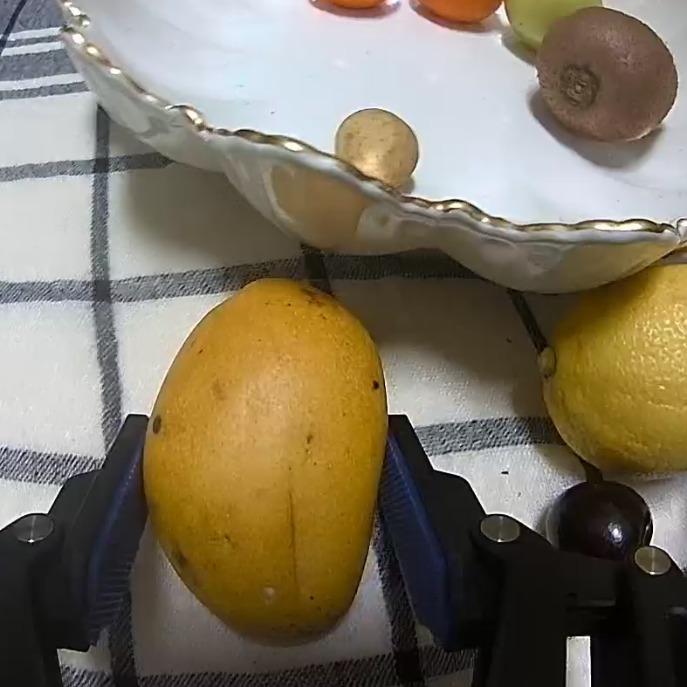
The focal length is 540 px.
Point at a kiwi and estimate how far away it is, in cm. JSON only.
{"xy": [608, 73], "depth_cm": 14.8}
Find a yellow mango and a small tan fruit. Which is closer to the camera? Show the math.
Yellow mango: pixel (268, 458), depth ≈ 8.8 cm
Small tan fruit: pixel (376, 143), depth ≈ 14.7 cm
Comparison: 8.8 < 14.7
Closer to the camera: yellow mango
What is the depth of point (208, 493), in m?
0.086
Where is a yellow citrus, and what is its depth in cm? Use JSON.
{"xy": [656, 366], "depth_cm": 8.8}
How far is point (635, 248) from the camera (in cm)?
8.2
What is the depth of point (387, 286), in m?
0.152
